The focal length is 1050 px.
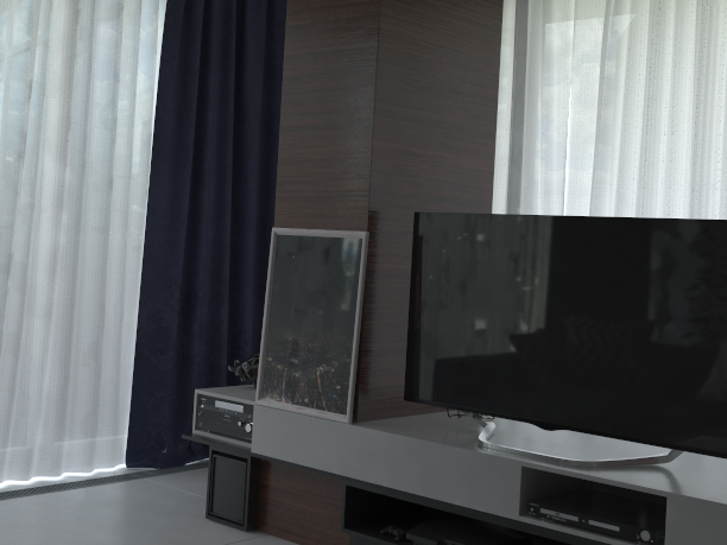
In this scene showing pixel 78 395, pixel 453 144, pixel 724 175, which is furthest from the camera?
pixel 78 395

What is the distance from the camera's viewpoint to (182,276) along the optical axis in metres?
5.40

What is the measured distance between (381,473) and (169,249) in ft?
6.64

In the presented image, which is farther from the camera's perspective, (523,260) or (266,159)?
(266,159)

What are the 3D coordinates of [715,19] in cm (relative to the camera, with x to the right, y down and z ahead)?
(154, -111, 456)

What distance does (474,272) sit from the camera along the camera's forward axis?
3.72 meters

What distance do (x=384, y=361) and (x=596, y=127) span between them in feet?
5.50

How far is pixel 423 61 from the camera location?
159 inches

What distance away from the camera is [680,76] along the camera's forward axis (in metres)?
4.66

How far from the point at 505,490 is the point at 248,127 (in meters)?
2.84

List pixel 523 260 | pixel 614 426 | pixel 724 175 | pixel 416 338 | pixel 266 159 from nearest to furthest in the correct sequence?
pixel 614 426
pixel 523 260
pixel 416 338
pixel 724 175
pixel 266 159

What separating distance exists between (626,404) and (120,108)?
2906 millimetres

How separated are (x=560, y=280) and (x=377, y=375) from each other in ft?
2.74

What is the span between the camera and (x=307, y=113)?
408cm

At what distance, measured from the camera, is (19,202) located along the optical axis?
468 centimetres

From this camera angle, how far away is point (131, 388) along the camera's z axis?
5.19 m

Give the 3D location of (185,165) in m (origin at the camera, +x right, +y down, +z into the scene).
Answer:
(-0.90, -0.54, 5.26)

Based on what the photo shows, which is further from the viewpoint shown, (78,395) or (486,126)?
(78,395)

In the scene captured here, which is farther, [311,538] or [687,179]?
[687,179]

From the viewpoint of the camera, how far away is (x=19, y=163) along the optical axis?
4.56 meters

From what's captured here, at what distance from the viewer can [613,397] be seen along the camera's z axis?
11.0ft

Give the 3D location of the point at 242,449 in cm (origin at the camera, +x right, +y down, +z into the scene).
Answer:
(-48, 70, 421)

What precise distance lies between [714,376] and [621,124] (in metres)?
1.97
